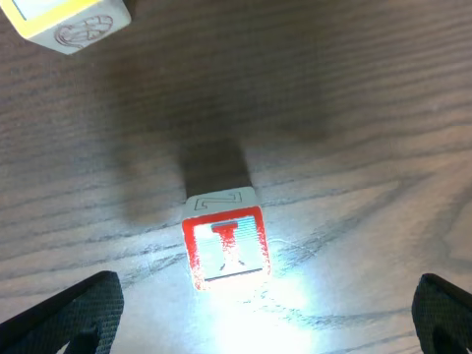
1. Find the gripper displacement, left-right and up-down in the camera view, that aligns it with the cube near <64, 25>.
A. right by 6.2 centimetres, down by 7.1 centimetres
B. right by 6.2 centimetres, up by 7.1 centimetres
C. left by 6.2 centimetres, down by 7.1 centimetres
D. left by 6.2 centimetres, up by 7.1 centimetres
D
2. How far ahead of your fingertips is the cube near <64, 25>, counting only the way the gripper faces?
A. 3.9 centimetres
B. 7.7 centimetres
A
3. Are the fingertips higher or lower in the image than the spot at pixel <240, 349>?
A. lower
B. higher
B
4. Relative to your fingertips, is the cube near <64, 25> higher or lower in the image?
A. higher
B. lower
A
